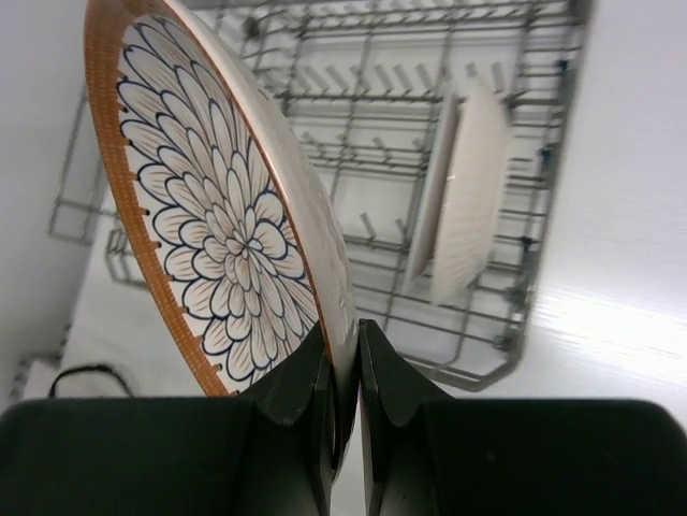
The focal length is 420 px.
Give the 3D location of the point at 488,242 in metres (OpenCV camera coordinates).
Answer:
(0.127, -0.019, 0.390)

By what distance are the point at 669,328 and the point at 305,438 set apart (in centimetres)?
47.0

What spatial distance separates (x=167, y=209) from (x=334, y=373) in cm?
16.9

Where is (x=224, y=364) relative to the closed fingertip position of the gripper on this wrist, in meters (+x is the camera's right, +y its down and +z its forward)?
(-0.066, 0.034, 0.082)

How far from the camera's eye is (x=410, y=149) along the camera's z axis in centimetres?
54.2

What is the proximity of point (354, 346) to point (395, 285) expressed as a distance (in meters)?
0.406

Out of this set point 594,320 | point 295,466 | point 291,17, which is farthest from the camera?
point 291,17

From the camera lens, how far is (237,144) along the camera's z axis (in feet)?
0.551

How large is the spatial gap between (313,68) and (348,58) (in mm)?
55

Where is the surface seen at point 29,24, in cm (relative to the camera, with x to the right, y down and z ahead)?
(-54.9, -40.8, 71.5)

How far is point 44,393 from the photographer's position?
2.511 ft

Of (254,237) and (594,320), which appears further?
(594,320)

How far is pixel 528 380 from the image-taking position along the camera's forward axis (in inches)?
17.93

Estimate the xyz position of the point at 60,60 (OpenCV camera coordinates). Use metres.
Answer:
(-0.533, -0.371, 0.765)

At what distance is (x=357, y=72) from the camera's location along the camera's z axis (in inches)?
23.08

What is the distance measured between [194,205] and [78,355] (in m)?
0.693

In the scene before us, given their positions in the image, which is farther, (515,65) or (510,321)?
(515,65)

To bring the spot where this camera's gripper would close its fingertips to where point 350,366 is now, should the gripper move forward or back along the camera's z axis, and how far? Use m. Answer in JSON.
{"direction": "back", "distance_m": 0.036}

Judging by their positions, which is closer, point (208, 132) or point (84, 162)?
point (208, 132)

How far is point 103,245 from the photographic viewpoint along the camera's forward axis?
76.3cm

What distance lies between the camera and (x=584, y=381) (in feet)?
1.424

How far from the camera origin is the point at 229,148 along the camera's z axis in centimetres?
17.5

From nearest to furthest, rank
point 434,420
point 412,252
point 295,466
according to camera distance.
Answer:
point 434,420 < point 295,466 < point 412,252

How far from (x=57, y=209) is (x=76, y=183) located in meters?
0.064

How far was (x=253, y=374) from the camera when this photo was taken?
21.2cm

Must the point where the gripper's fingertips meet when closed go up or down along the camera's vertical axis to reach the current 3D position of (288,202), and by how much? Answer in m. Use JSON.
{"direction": "up", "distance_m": 0.035}

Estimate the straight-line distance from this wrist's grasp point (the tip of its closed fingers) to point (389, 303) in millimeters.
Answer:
377
